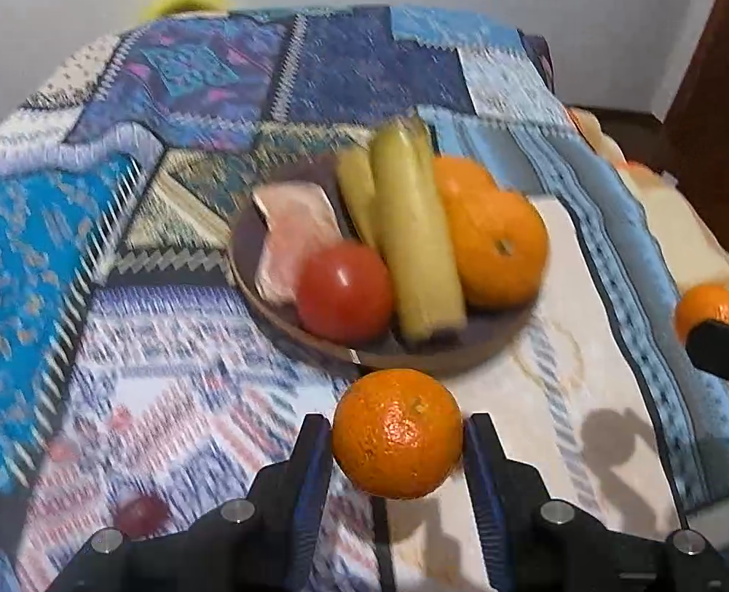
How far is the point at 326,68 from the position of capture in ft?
1.531

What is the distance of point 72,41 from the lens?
35.96 inches

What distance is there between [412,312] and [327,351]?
44 millimetres

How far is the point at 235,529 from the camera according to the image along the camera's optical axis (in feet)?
0.232

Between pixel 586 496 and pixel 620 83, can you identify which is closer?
pixel 586 496

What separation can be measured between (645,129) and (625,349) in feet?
7.220

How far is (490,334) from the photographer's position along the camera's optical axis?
9.09 inches

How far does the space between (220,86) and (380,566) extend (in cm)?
44.1

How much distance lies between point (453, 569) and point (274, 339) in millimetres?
146

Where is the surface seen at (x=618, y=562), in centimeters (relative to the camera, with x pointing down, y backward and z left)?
(4.6, -5.9, -4.3)

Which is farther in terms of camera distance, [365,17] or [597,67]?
[597,67]

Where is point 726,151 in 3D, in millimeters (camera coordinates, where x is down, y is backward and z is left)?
(-670, -1427, -1576)

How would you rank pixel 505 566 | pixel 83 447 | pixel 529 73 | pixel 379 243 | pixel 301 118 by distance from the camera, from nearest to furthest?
1. pixel 505 566
2. pixel 83 447
3. pixel 379 243
4. pixel 301 118
5. pixel 529 73

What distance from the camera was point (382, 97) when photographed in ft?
1.428

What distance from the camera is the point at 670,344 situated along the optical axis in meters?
0.257

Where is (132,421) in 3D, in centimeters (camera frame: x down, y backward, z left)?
(6.2, -19.8, 11.8)

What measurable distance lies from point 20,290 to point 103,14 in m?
1.145

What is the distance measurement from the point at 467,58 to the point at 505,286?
1.290ft

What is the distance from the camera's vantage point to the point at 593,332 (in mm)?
260

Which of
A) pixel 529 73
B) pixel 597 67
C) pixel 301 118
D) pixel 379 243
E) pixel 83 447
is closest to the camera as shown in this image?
pixel 83 447

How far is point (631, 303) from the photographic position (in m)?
0.278

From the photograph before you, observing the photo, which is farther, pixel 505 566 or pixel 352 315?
pixel 352 315

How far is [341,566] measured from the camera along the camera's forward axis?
0.532 ft
